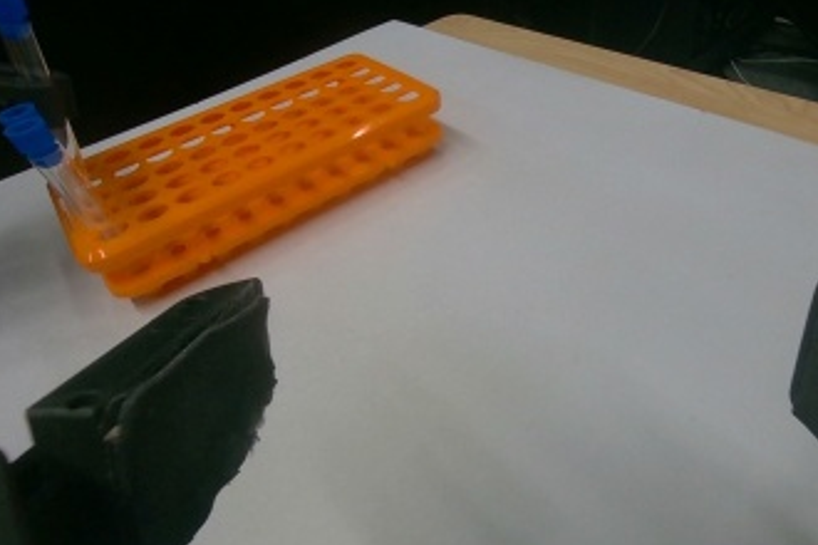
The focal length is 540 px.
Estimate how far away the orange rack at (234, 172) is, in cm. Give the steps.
True size ≈ 23.5 cm
Edges: (72, 244), (438, 98)
Apparent size = sqrt((438 - 72)^2 + (244 - 98)^2) = 394 px
Distance = focal length * true size / apparent size = 540 * 23.5 / 394 = 32.2 cm
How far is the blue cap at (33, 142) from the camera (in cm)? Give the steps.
True size ≈ 2.3 cm
Edges: (19, 119), (45, 163)
Apparent size = sqrt((45 - 19)^2 + (163 - 119)^2) = 51 px
Distance = focal length * true size / apparent size = 540 * 2.3 / 51 = 24.4 cm
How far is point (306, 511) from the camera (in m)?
0.219
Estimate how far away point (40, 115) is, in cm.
27.9
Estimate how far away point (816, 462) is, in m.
0.210
